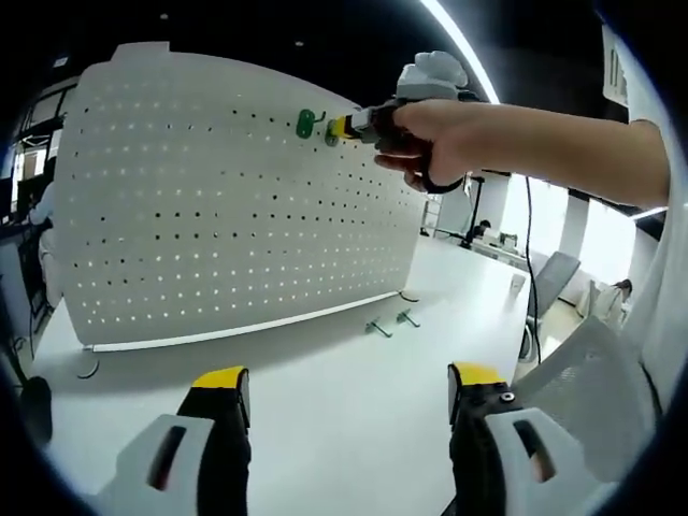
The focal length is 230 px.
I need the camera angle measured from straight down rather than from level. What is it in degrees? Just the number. 74
